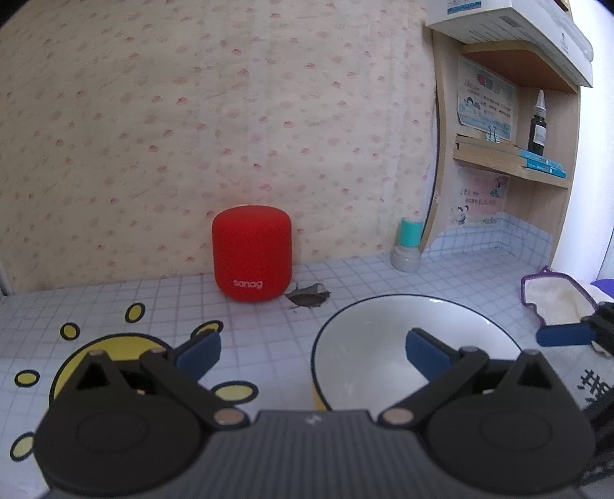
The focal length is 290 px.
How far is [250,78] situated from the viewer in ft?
0.769

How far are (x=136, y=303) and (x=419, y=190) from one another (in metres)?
0.375

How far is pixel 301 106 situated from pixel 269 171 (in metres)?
0.079

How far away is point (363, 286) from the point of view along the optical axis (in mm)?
315

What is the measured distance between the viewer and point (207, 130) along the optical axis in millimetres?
248

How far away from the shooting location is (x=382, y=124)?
0.302 meters

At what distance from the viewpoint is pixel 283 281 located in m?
0.279

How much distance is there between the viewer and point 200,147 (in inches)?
10.02

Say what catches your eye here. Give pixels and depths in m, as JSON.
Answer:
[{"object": "teal-capped bottle", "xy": [407, 250], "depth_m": 0.342}, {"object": "red speaker", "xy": [253, 253], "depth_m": 0.249}, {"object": "wooden shelf", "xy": [510, 161], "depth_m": 0.245}]

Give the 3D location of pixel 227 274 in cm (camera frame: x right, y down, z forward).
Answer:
(-8.0, 1.0, 25.7)

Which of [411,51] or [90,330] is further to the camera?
[411,51]

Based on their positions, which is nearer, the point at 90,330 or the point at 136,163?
the point at 90,330

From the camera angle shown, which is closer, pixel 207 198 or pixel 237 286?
pixel 237 286

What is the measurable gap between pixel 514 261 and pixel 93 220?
0.602m

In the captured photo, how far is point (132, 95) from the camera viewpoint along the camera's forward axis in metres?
0.198

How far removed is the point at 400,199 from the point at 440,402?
1.098 feet

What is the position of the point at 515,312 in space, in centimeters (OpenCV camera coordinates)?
(23.5, 5.6, 26.5)

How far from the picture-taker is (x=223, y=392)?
6.82 inches
